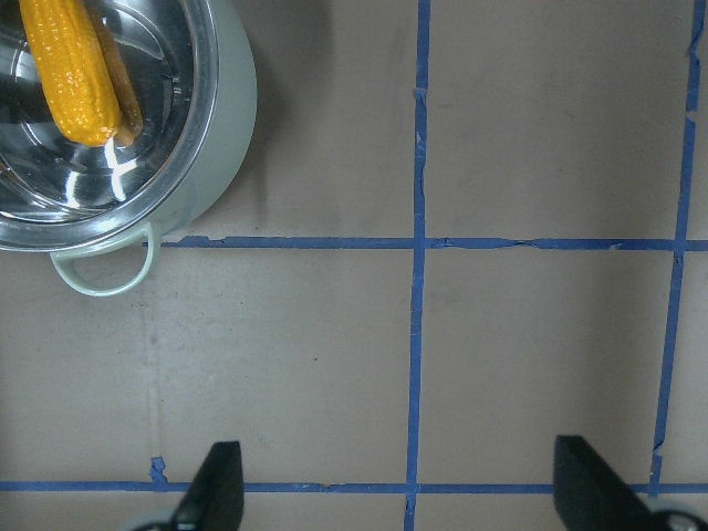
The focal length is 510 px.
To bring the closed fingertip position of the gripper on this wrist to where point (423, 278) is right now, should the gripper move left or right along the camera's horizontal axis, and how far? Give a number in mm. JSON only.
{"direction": "right", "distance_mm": 46}

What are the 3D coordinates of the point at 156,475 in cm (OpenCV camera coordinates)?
(-19.5, 20.4, 48.8)

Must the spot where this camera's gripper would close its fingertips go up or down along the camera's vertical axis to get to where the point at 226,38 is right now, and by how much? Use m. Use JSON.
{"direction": "up", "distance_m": 0.205}

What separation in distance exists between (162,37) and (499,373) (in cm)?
40.3

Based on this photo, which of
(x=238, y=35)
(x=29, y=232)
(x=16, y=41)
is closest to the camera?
(x=29, y=232)

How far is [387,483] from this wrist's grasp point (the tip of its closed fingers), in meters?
0.365

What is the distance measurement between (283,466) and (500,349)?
0.233 meters

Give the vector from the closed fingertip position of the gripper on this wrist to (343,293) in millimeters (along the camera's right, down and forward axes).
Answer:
(-26, -31, 306)

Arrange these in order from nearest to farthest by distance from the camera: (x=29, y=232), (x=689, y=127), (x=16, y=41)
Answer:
(x=29, y=232) < (x=16, y=41) < (x=689, y=127)

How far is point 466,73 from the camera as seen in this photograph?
43.9cm

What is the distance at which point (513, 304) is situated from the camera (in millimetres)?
468

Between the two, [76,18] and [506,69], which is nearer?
[76,18]

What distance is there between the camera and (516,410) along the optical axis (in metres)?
0.482

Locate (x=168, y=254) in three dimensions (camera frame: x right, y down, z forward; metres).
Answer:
(-0.172, -0.006, 0.459)

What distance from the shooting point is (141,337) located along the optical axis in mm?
469

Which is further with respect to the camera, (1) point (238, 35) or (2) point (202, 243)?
(2) point (202, 243)

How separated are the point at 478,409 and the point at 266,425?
0.658ft

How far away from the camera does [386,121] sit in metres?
0.445

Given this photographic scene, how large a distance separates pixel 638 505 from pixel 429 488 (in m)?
0.414

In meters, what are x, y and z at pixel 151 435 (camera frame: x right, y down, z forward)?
(-0.198, 0.164, 0.482)

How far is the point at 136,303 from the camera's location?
1.526 feet

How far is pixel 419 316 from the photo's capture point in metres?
0.469

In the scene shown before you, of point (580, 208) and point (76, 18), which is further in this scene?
point (580, 208)

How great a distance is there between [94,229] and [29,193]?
0.086 meters

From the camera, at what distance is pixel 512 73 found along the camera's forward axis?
439 mm

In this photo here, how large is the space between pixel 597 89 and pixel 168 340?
442 mm

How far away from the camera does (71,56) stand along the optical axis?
0.360 metres
